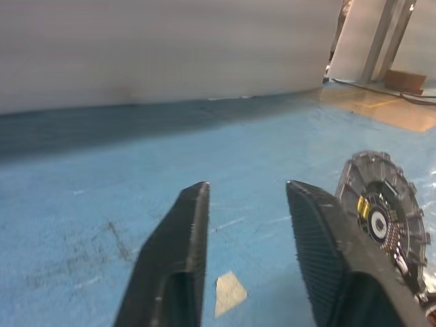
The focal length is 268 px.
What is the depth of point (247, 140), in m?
0.452
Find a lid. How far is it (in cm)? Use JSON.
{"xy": [384, 214], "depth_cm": 17.4}
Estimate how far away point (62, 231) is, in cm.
23.3
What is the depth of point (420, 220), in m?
0.174
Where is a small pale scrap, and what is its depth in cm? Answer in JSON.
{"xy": [229, 293], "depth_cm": 19.1}
